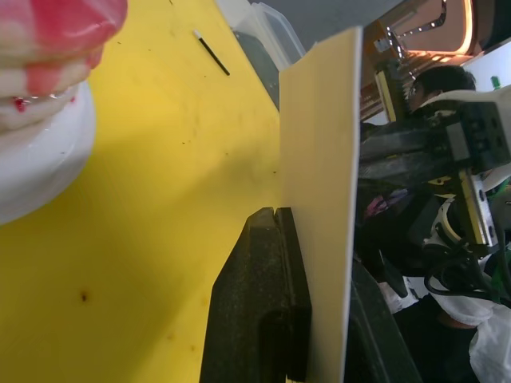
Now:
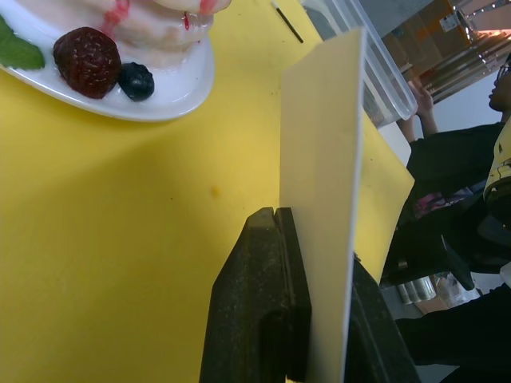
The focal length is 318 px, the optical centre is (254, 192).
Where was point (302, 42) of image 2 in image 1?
[228, 75]
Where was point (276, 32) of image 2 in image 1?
[197, 65]
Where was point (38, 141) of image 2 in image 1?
out of view
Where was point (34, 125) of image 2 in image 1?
out of view
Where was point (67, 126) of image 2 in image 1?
out of view
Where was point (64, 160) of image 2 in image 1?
out of view
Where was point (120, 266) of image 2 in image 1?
out of view
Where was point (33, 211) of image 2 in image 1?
out of view
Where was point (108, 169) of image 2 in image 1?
out of view
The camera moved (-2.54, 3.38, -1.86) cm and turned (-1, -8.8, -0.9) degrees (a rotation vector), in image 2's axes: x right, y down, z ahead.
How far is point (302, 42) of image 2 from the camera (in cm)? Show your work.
Same point in image 1: (228, 75)
Lens distortion: small
Corrected for the turn = (228, 75) rotated by (1, 8.8, 0.9) degrees = (279, 69)
Shift in y = 69 - 42 = 27 px
Pixels from centre = 69 - 192 = -123 px
Depth = (focal length * move down - pixels from centre * move ahead) / shift = (318 * 3.38 - (-123) * (-1.86)) / 27 = (1074.84 - 228.78) / 27 = 846.06 / 27 = 31.3 cm
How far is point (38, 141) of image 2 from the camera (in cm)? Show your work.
Same point in image 1: out of view, so can't triangulate
Depth ~ 9.9 cm
